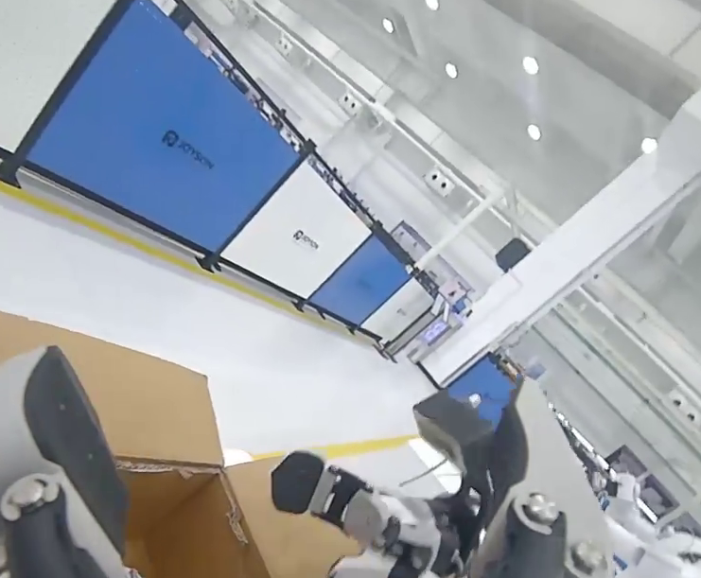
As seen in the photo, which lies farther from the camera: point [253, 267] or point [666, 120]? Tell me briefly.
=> That's point [666, 120].
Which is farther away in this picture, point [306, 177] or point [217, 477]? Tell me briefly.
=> Point [306, 177], I'd say.
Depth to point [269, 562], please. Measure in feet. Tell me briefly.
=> Roughly 1.4 ft.
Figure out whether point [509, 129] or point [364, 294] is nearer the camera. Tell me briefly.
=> Going with point [364, 294].
